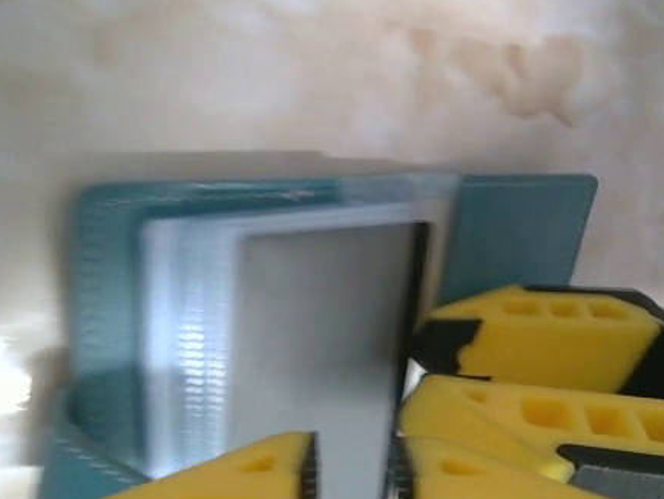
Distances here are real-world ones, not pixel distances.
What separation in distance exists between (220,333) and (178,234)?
0.083 ft

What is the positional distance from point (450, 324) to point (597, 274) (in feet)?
0.332

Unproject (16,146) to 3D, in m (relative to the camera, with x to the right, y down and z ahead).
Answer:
(-0.055, -0.018, 0.106)

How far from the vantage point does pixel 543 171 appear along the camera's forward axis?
0.195 meters

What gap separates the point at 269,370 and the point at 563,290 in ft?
0.309

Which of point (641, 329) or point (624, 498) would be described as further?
point (641, 329)

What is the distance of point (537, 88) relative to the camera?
181 millimetres

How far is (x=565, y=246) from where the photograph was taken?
0.207 meters

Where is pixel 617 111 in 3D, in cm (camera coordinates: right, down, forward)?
(10.1, -4.9, 20.9)

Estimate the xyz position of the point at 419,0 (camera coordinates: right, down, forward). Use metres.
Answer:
(0.021, -0.061, 0.146)

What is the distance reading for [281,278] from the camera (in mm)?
138

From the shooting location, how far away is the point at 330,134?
143 mm

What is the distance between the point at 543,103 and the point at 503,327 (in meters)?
0.072

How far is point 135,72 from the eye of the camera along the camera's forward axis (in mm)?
114

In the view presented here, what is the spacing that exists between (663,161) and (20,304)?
23.4cm

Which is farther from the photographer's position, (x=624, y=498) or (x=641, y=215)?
(x=641, y=215)

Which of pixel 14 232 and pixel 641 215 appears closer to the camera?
pixel 14 232

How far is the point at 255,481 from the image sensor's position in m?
0.074

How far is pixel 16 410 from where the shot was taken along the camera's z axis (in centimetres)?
12.0

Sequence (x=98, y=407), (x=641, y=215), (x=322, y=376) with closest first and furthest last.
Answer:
1. (x=98, y=407)
2. (x=322, y=376)
3. (x=641, y=215)

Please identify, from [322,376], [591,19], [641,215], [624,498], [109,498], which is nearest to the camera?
[109,498]

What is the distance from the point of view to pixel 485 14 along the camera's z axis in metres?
0.160

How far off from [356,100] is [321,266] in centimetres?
4.1
